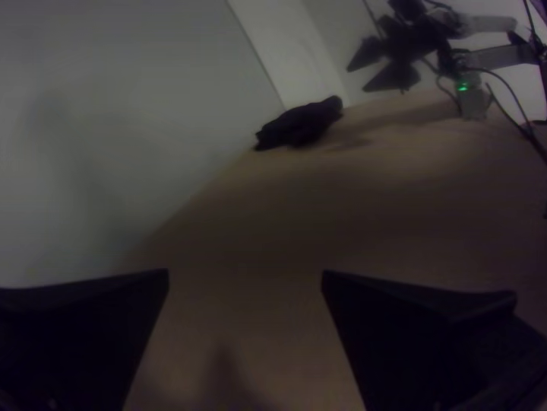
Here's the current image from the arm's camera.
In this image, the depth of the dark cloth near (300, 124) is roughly 25 inches.
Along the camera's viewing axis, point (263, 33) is 46 inches out.
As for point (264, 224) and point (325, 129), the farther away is point (325, 129).
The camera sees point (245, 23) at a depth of 42 inches.
